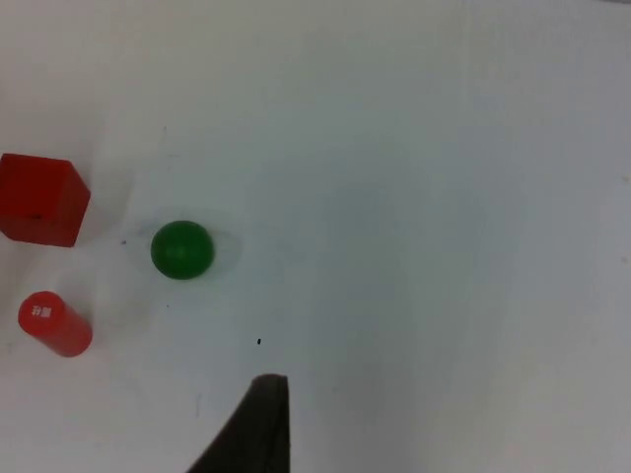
If the image were rotated by 180 degrees, would the cube at [40, 199] lie to the left or right of the ball at [181, 249]?
=> Right
After a 180-degree roll of the camera about its lens axis, is the ball at [181, 249] pictured to the left or right of the cube at [40, 199]?
=> Left
